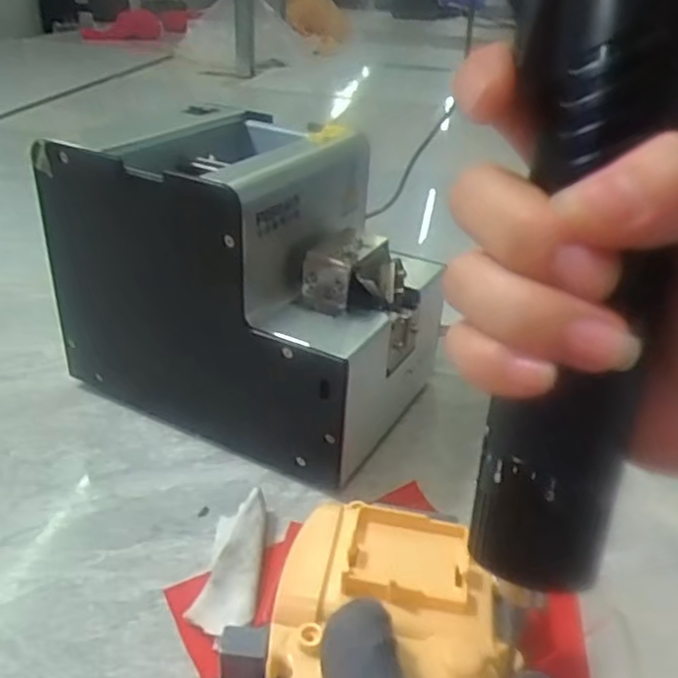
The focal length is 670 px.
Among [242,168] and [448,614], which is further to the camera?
[242,168]

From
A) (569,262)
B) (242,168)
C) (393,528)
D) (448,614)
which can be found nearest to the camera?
(569,262)

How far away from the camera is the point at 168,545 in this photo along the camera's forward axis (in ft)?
0.987

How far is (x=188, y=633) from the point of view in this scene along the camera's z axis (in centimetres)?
26.1

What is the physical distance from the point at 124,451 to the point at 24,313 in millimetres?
185

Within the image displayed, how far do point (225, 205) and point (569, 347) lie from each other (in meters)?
0.179

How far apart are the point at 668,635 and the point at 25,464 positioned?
1.008 feet

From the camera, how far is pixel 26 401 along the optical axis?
387 mm

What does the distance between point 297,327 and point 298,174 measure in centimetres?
7.8

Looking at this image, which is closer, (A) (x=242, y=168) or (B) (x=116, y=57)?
(A) (x=242, y=168)

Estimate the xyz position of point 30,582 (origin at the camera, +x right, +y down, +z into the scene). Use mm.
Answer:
(-130, 102, 280)

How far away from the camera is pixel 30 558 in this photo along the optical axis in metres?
0.291

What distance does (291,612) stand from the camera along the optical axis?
0.687 ft

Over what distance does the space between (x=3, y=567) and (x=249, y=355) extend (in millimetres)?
143

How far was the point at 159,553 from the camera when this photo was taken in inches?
11.68

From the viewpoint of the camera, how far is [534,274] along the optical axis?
14.8 cm

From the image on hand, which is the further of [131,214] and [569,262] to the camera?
[131,214]

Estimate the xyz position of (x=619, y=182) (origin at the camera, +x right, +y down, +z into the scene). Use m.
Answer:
(0.057, -0.032, 0.137)

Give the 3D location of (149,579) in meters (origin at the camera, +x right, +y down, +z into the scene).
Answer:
(-0.081, 0.102, 0.284)

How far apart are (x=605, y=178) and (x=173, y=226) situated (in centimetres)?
21.5

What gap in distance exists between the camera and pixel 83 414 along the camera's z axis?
1.249 feet

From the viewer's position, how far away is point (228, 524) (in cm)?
31.1

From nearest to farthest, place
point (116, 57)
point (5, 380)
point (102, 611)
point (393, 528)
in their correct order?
point (393, 528)
point (102, 611)
point (5, 380)
point (116, 57)
